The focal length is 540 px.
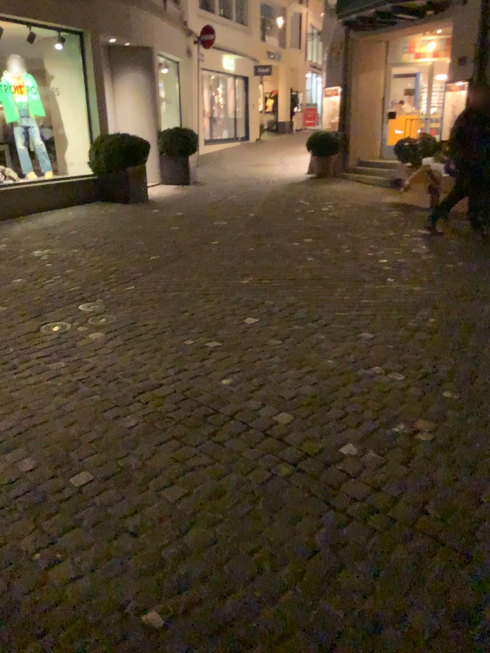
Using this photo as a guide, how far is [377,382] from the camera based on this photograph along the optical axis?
2961 millimetres

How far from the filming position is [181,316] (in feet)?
13.1

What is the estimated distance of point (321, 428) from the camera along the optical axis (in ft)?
8.28

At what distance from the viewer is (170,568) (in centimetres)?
173

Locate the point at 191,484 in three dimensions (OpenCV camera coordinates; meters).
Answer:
(-0.21, 0.66, 2.13)

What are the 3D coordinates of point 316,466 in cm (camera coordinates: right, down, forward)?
(30, 62, 225)

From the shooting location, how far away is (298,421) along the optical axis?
2.59 meters

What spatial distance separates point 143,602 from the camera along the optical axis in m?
1.61

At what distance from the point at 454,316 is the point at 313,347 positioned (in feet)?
4.04

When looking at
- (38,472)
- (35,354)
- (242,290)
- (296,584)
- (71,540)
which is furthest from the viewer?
(242,290)

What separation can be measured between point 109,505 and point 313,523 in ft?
2.49

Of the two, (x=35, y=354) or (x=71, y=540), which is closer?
(x=71, y=540)

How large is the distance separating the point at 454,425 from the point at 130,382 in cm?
169

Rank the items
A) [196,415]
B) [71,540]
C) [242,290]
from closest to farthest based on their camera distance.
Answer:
[71,540], [196,415], [242,290]

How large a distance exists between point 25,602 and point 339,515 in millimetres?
1073

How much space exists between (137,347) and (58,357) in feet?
1.60

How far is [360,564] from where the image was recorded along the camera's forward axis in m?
1.75

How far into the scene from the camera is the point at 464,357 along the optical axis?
3.28 meters

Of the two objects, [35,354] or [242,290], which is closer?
[35,354]

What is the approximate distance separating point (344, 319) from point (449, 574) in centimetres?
235

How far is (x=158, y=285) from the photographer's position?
15.6 ft

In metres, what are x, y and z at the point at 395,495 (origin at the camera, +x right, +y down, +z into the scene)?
(0.58, 0.68, 2.08)
